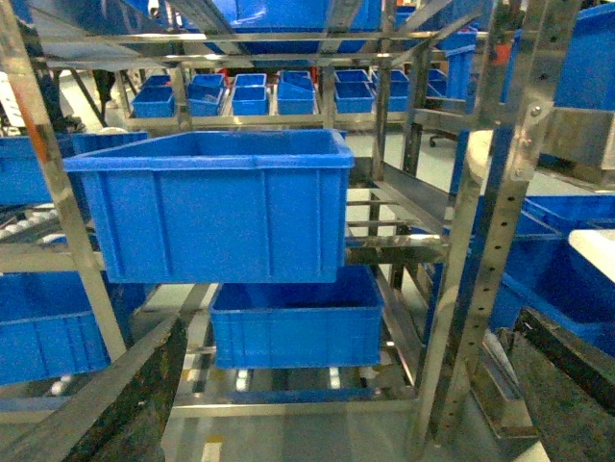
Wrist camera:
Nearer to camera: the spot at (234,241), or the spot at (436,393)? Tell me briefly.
Looks like the spot at (234,241).

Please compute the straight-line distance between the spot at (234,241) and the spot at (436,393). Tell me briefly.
About 779 mm, straight-line.

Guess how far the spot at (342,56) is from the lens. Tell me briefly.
It's about 1030 mm away.

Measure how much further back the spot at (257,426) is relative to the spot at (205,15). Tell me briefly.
The spot at (257,426) sits 507 mm further back.

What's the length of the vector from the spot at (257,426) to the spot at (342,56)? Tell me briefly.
That's roughly 1075 mm.

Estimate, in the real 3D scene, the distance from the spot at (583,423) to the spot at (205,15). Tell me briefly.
Roughly 730 mm in a straight line.

